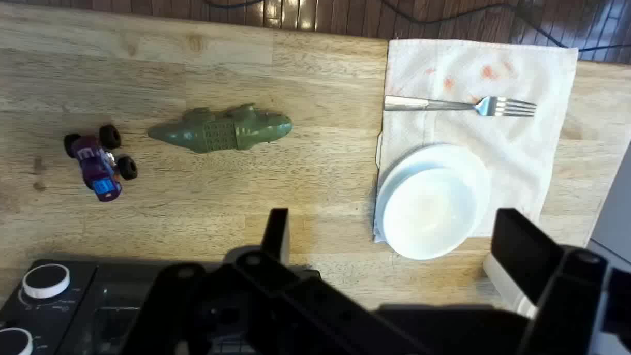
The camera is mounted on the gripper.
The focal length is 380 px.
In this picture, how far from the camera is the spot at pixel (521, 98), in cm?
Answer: roughly 51.2 cm
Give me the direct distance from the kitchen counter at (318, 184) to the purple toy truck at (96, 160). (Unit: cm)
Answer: roughly 26.5 cm
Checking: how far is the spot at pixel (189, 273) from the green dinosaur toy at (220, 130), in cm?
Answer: roughly 33.1 cm
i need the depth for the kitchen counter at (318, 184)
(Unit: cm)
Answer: roughly 51.7 cm
